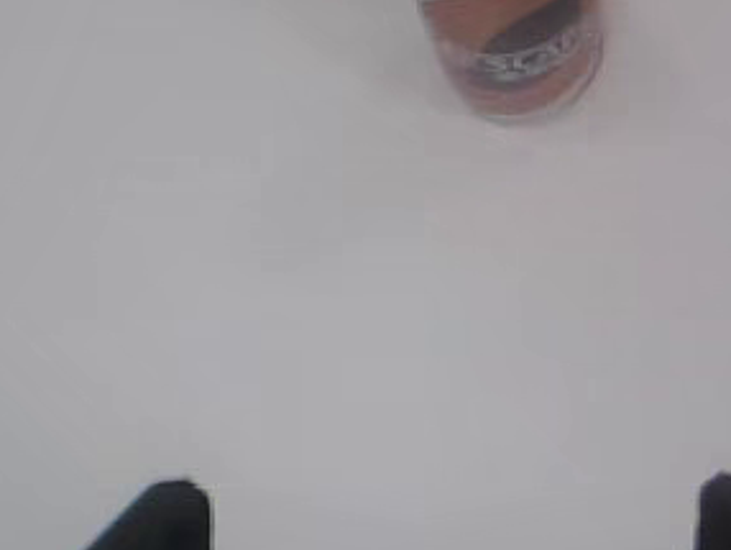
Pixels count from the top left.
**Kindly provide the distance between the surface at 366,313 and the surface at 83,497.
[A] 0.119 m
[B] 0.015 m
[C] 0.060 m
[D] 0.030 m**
A

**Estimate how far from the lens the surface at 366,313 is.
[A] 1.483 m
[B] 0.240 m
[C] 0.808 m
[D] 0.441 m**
D

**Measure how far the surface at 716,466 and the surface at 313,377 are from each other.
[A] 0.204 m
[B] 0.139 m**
B

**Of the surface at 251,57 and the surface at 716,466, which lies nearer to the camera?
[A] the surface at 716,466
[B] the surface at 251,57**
A

